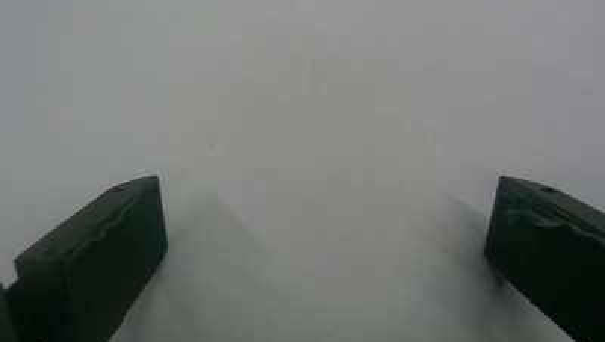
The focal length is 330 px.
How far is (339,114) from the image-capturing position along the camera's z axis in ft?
0.389

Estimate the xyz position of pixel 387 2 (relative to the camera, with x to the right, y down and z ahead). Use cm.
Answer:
(3.7, -7.4, 14.3)

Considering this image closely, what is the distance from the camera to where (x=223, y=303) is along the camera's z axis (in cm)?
9.3

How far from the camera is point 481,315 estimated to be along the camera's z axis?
0.092 m

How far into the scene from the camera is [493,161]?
4.41 inches

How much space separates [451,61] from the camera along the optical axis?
0.424 ft

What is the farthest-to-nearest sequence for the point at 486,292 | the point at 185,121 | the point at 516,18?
the point at 516,18 > the point at 185,121 > the point at 486,292

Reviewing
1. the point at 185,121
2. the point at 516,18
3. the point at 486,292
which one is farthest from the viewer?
the point at 516,18

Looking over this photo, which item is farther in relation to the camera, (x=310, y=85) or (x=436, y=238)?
(x=310, y=85)

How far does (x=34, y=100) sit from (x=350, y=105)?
116mm

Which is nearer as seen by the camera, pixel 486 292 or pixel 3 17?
pixel 486 292

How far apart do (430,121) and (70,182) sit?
0.125 m

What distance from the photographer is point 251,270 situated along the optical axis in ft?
0.318

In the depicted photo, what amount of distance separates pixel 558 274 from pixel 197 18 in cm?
14.6

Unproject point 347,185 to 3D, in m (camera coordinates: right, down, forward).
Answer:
(0.014, 0.005, 0.108)

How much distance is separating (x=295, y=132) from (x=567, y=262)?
8.0 cm

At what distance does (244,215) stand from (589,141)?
0.120 metres

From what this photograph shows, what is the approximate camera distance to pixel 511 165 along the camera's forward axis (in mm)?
111

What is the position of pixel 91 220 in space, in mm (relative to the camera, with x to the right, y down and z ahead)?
(-41, 10, 63)

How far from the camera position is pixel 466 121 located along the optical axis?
11.8 centimetres

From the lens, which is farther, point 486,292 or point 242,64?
point 242,64

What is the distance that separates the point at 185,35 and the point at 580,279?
0.144 metres

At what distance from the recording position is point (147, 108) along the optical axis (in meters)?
0.118
